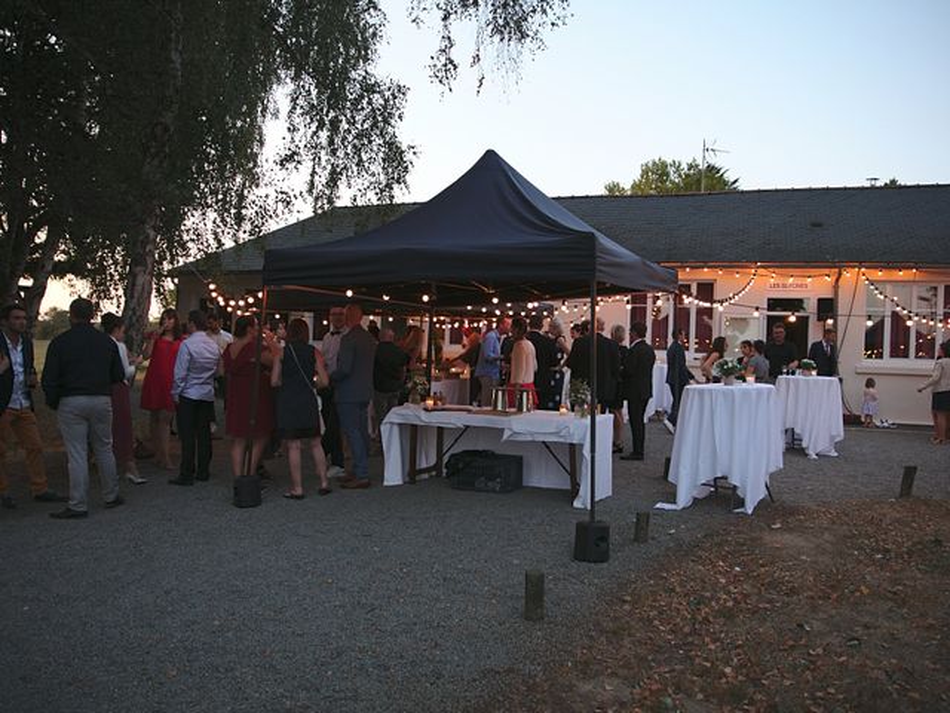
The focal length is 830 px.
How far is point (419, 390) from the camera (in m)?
8.992
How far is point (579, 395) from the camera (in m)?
8.258
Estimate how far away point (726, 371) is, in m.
8.461
